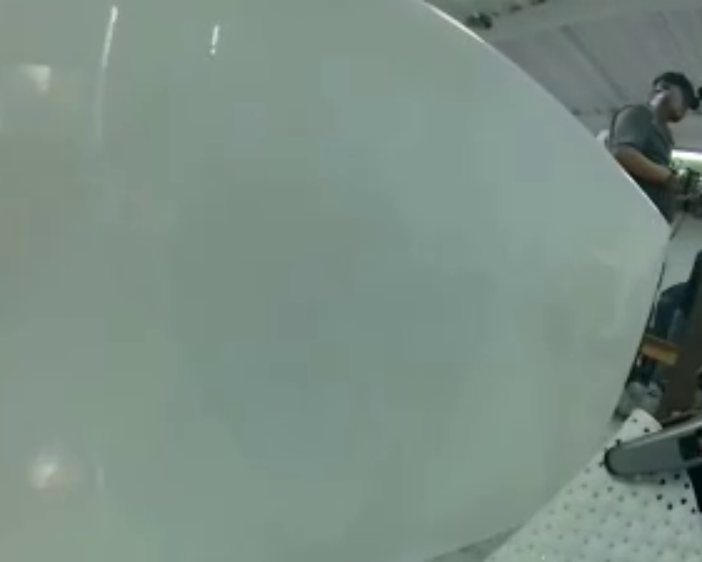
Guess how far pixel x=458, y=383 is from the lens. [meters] 0.390 meters
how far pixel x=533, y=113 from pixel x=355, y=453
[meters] 0.381 meters
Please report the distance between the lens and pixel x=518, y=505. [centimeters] 52.4 centimeters
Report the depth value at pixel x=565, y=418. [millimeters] 550 millimeters
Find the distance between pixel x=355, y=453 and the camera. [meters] 0.331 meters
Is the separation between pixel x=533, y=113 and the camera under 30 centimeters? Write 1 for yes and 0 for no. 0
